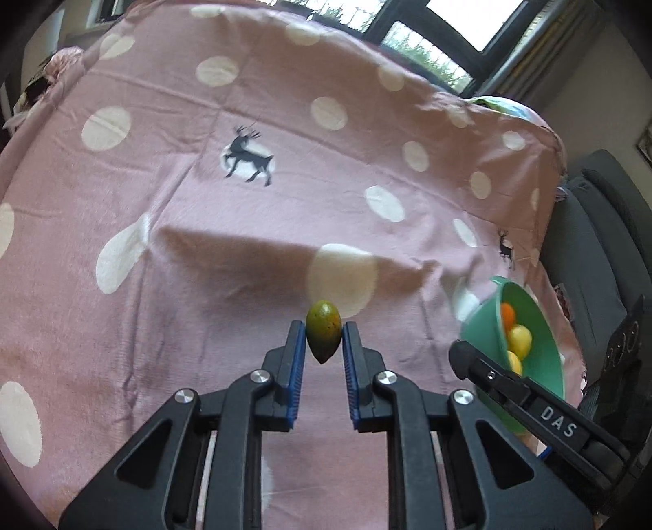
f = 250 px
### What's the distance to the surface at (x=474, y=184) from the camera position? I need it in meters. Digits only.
0.496

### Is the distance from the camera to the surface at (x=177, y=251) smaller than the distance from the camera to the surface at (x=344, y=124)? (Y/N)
Y

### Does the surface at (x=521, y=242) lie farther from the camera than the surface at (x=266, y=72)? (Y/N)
Y

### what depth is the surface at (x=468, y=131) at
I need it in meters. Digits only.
0.472

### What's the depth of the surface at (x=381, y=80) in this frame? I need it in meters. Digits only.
0.387

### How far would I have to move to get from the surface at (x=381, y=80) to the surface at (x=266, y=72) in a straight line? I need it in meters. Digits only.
0.230

